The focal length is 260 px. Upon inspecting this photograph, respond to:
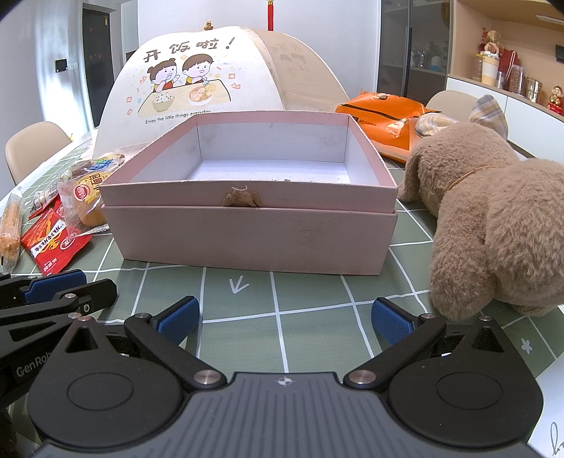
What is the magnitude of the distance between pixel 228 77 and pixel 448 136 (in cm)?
34.8

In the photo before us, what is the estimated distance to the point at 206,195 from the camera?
145 mm

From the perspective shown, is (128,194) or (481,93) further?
(481,93)

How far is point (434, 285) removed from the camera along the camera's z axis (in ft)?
0.465

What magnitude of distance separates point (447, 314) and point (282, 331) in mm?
101

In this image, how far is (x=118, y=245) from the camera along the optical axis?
6.82 inches

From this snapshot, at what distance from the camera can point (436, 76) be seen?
1047 mm

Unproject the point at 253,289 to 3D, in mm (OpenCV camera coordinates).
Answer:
(-20, 33, 165)

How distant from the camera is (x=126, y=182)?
17.5cm

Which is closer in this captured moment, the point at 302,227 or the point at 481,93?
the point at 302,227

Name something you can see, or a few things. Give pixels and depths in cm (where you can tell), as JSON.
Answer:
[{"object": "long wrapped cake", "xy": [11, 222]}, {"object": "domed food cover", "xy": [219, 78], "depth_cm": 36.8}, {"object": "red spicy-strip packet", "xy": [53, 243]}, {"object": "orange bag", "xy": [384, 120], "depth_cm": 33.1}, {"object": "wrapped bun", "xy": [83, 197], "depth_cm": 19.6}, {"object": "empty pink box", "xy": [247, 240], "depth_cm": 16.1}]

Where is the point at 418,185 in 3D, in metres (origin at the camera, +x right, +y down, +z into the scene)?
(0.128, -0.050, 0.226)

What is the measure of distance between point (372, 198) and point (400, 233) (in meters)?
0.092

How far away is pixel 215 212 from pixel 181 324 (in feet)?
0.227

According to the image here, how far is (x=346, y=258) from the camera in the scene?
165 mm

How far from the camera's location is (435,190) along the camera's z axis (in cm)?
18.9

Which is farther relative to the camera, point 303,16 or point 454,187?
point 303,16

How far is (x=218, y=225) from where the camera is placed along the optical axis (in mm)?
156
